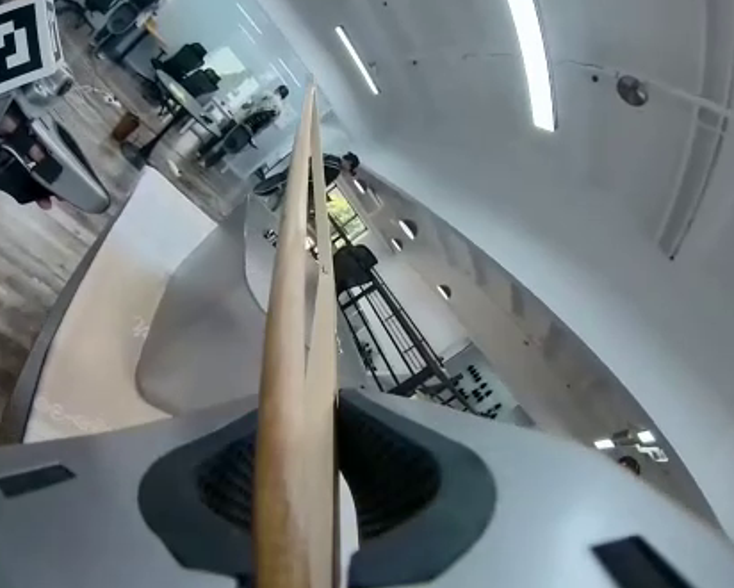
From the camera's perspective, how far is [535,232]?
320.4 cm

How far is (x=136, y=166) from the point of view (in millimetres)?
1859

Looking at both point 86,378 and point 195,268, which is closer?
point 86,378

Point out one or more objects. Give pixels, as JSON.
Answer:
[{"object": "hanger", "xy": [296, 417]}]

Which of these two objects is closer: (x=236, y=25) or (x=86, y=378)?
(x=86, y=378)

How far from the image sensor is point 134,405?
0.259m

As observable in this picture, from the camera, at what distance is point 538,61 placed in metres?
1.476

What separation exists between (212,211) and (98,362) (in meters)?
3.379

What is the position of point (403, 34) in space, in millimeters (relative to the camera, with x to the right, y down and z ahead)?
(853, -4464, 3489)

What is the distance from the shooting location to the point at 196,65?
11.392ft

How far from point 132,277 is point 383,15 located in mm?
5728

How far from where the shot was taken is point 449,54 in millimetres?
3273

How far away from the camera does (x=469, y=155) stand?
4.210 m

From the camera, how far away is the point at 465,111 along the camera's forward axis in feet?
13.255

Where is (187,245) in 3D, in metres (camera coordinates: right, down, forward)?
(-0.461, -0.118, 0.589)

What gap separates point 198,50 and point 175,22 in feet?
2.738

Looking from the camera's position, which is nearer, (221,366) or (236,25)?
(221,366)

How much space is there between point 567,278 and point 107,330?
3682 millimetres
